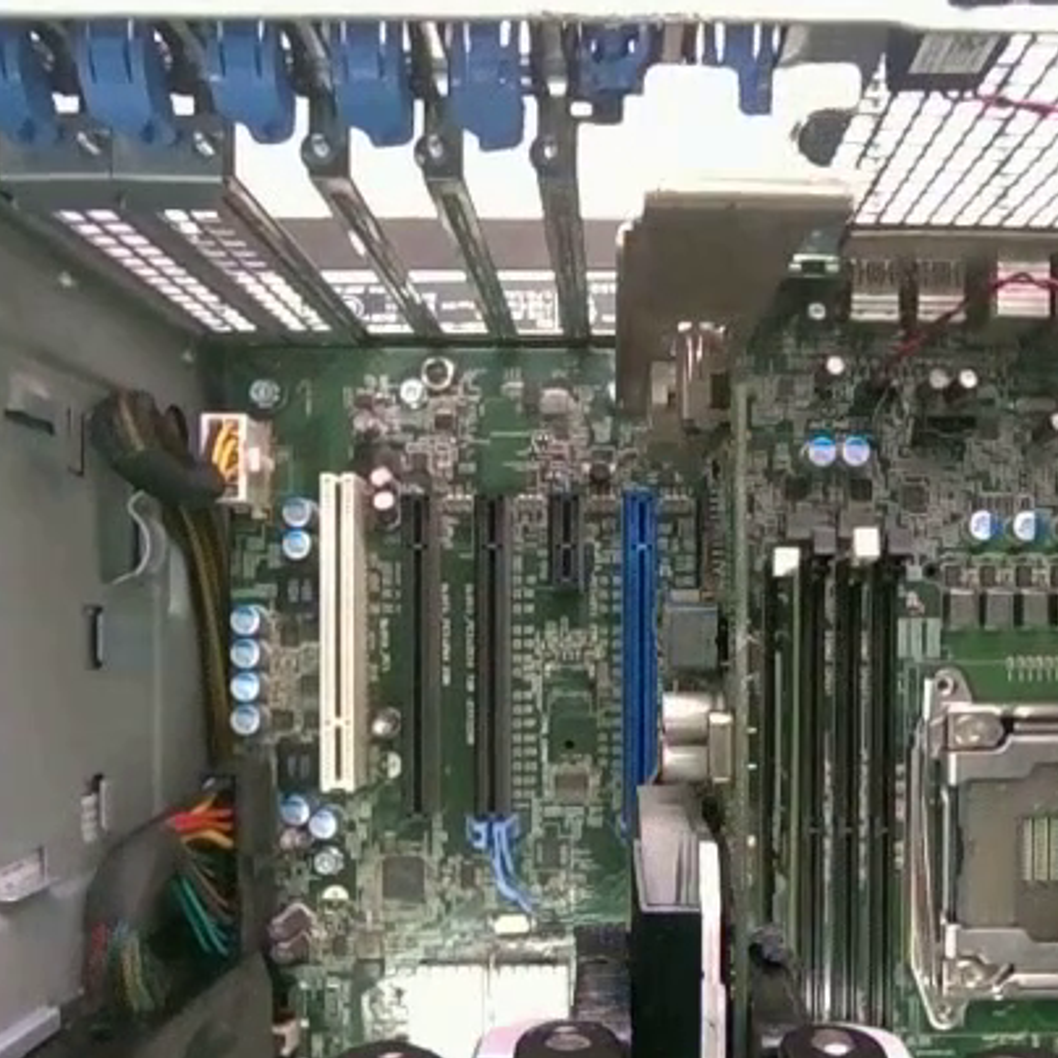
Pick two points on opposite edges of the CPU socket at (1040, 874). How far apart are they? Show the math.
Actual size: about 8.4 cm
Edge pixels: (1040, 703), (1040, 999)
Apparent size = 999 - 703 = 296 px
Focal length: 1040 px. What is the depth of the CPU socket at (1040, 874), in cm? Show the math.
Distance = focal length * actual size / apparent size = 1040 * 8.4 / 296 = 29.5 cm
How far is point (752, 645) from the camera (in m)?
0.292
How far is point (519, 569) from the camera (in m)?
0.291
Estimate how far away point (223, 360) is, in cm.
28.9
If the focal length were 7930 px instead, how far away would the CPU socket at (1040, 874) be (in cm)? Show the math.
Distance = focal length * actual size / apparent size = 7930 * 8.4 / 296 = 225.0 cm
